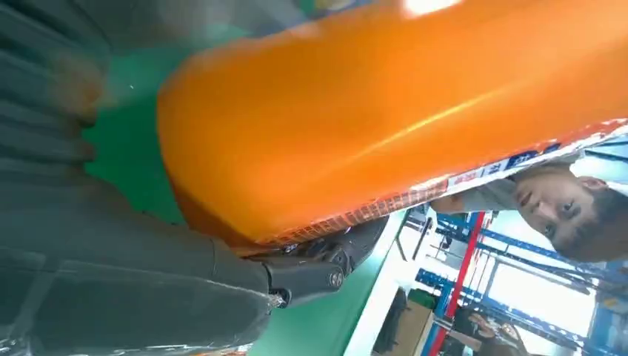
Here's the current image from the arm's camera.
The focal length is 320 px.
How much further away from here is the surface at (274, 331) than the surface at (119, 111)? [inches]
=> 9.3 in
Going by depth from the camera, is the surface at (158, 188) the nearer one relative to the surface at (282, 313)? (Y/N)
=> Y
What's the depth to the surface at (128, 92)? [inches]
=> 8.1 in
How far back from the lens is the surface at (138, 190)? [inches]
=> 9.0 in
